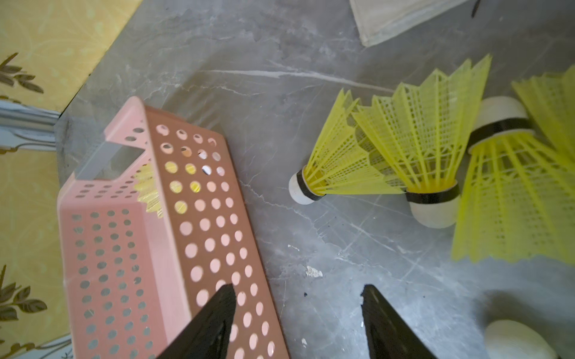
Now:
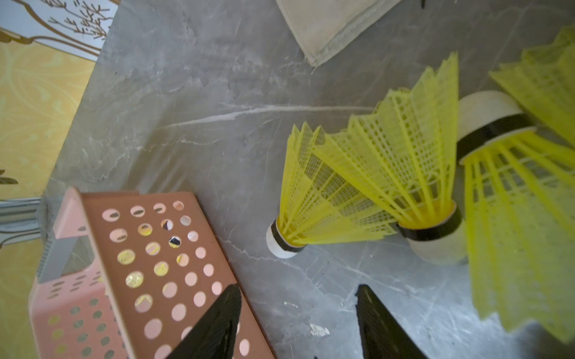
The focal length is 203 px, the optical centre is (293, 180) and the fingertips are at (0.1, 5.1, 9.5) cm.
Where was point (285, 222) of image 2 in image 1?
[312, 169]
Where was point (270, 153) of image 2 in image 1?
[305, 115]
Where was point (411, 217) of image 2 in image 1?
[420, 182]
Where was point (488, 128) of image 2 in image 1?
[499, 124]
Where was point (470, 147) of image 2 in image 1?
[480, 137]
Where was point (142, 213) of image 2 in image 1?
[185, 138]
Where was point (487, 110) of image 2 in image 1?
[502, 110]
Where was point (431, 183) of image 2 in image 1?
[444, 155]
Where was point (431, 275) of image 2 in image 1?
[420, 241]
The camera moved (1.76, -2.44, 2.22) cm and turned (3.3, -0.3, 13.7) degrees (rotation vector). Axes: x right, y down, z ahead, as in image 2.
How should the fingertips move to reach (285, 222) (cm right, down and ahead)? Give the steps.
Match in image 1: (312, 169)
Lens distortion: small
Corrected for the turn = (312, 169) rotated by (-3.3, 0.3, -13.7) degrees = (311, 176)
Parallax in y = 176 − 222 = -46 px
Pixels from centre = 176 − 180 = -4 px
Depth = (focal length × move down − pixels from centre × move ahead) ÷ parallax = (203 × (-2.44) − (-4) × 2.22) ÷ (-46) = (-495.32 − (-8.88)) ÷ (-46) = -486.44 ÷ (-46) = 10.6 cm
Right of the camera ≈ -0.4 cm
Down from the camera ≈ 2.0 cm
Offset = (right, down, depth) − fingertips = (-0.4, 2.0, 10.6) − (0.1, 5.1, 9.5) = (-0.5, -3.1, 1.1) cm
If I closed now, would that point be between the fingertips? no
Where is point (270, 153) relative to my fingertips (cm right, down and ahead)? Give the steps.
Match in image 1: (305, 115)
Lens distortion: small, but non-square pixels can throw off triangulation
Depth ≈ 15.8 cm
Right of the camera = (x − centre x) × depth ÷ focal length = (270 − 293) × 15.8 ÷ 203 = -1.8 cm
Down from the camera = (y − centre y) × depth ÷ focal length = (153 − 180) × 15.8 ÷ 203 = -2.1 cm
Offset = (right, down, depth) − fingertips = (-1.8, -2.1, 15.8) − (0.1, 5.1, 9.5) = (-1.9, -7.2, 6.3) cm
If I closed now, would that point be between the fingertips? no
